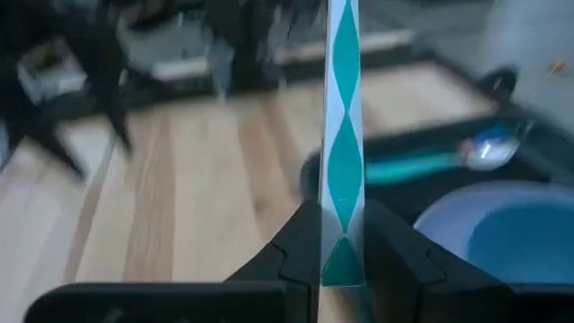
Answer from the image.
Could you tell me how far apart the straw located at (340, 88) and the point at (222, 38) really are, in millimeters? -> 509
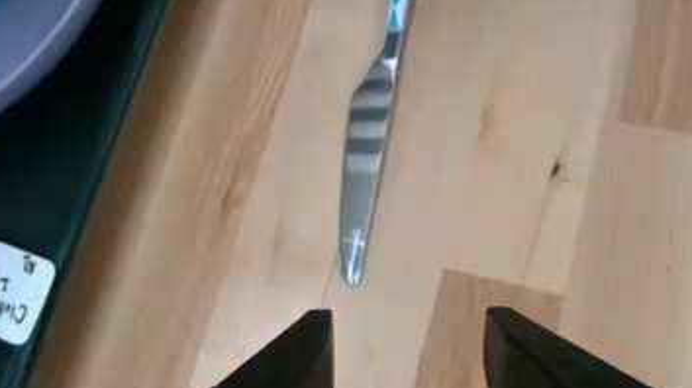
Could you tell me how far apart the point at (626, 10) and the point at (659, 292) really are, in millimeters? -> 123
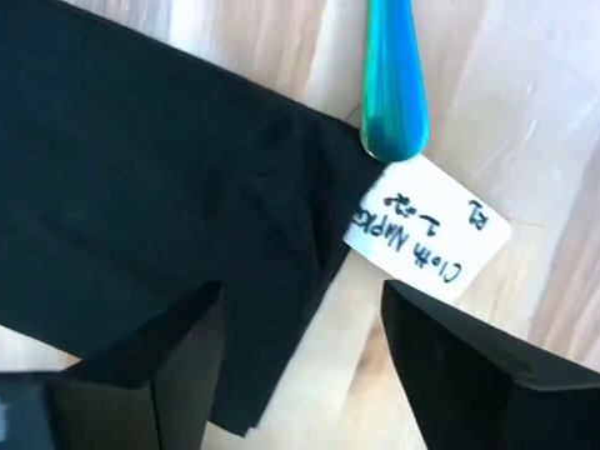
Could you tell me how far apart the black cloth napkin located at (81, 188) and the white tag located at (426, 234) really are, in millimeters? -> 123
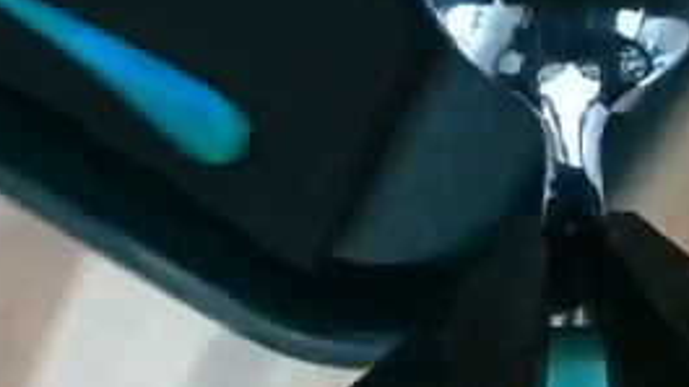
Could you tell me how far apart the teal fork located at (149, 87) and the point at (42, 16) really are, in millimeters? -> 35
